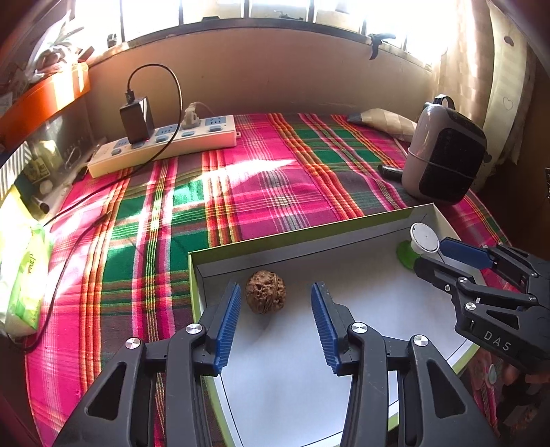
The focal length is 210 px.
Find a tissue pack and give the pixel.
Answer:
(24, 275)

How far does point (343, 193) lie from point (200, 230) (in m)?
0.16

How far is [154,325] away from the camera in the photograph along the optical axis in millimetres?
130

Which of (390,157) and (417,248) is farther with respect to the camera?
(390,157)

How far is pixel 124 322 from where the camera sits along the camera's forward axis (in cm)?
12.7

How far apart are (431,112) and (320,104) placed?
33.4 cm

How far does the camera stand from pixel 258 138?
306 millimetres

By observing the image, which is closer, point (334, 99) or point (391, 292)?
point (391, 292)

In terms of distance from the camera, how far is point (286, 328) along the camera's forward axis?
13.7cm

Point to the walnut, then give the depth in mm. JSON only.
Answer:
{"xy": [265, 292], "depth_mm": 129}

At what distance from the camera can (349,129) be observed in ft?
1.19

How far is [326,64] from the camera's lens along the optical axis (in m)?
0.36

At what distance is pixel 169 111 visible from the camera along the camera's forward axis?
37.1 centimetres

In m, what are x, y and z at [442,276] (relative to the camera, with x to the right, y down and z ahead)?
(0.118, 0.030, 0.113)

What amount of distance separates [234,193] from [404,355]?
0.675ft

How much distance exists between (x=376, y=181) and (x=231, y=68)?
368 mm

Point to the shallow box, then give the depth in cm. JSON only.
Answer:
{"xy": [343, 237], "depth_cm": 16.9}

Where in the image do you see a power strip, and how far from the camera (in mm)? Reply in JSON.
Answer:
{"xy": [195, 141], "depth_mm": 263}

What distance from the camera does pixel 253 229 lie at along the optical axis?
0.621ft

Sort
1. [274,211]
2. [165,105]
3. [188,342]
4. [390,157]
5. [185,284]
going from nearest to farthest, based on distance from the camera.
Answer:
[188,342], [185,284], [274,211], [390,157], [165,105]

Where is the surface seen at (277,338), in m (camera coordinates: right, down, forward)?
(0.002, 0.071, 0.132)

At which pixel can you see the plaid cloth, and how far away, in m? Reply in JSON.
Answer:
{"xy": [268, 192], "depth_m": 0.224}
